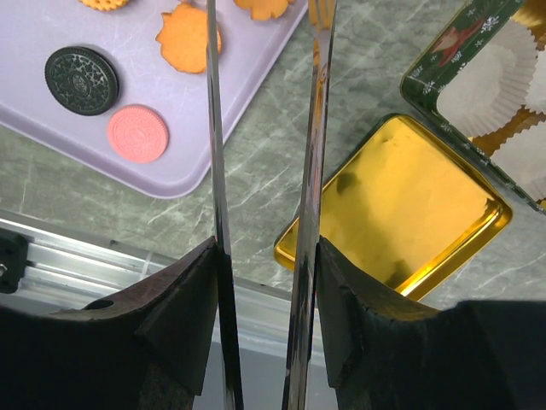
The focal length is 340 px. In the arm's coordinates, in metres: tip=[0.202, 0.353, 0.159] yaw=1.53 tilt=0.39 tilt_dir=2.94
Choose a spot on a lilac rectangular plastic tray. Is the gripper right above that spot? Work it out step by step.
Lilac rectangular plastic tray: at (37, 27)
Spot straight below the gripper: (263, 141)
Gap right in the picture: about -0.149 m
Gap up in the picture: about 0.087 m
Picture right, in the arm's axes = (cos(yaw), sin(yaw)) = (cos(1.53), sin(1.53)) = (0.041, 0.999)
Picture up, in the arm's axes = (-sin(yaw), cos(yaw)) = (-0.999, 0.041)
Move = gap right * picture right + gap up * picture up = -0.149 * (0.041, 0.999) + 0.087 * (-0.999, 0.041) = (-0.093, -0.145) m
New position = tip + move = (0.202, 0.353) + (-0.093, -0.145) = (0.109, 0.208) m
Length of the move = sqrt((-0.093)^2 + (-0.145)^2) = 0.172 m
Lined up (within 0.02 m)? 0.172 >= 0.02, so no
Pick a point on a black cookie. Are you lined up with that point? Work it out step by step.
Black cookie: at (80, 77)
Spot straight below the gripper: (263, 141)
Gap right in the picture: about -0.124 m
Gap up in the picture: about 0.057 m
Picture right, in the arm's axes = (cos(yaw), sin(yaw)) = (cos(1.53), sin(1.53)) = (0.041, 0.999)
Picture up, in the arm's axes = (-sin(yaw), cos(yaw)) = (-0.999, 0.041)
Move = gap right * picture right + gap up * picture up = -0.124 * (0.041, 0.999) + 0.057 * (-0.999, 0.041) = (-0.062, -0.122) m
New position = tip + move = (0.202, 0.353) + (-0.062, -0.122) = (0.140, 0.231) m
Length of the move = sqrt((-0.062)^2 + (-0.122)^2) = 0.137 m
Lined up (within 0.02 m)? 0.137 >= 0.02, so no
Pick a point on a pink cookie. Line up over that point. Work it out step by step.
Pink cookie: at (137, 131)
Spot straight below the gripper: (263, 141)
Gap right in the picture: about -0.097 m
Gap up in the picture: about 0.015 m
Picture right, in the arm's axes = (cos(yaw), sin(yaw)) = (cos(1.53), sin(1.53)) = (0.041, 0.999)
Picture up, in the arm's axes = (-sin(yaw), cos(yaw)) = (-0.999, 0.041)
Move = gap right * picture right + gap up * picture up = -0.097 * (0.041, 0.999) + 0.015 * (-0.999, 0.041) = (-0.019, -0.096) m
New position = tip + move = (0.202, 0.353) + (-0.019, -0.096) = (0.183, 0.257) m
Length of the move = sqrt((-0.019)^2 + (-0.096)^2) = 0.098 m
Lined up before moving (within 0.02 m)? 0.098 >= 0.02, so no
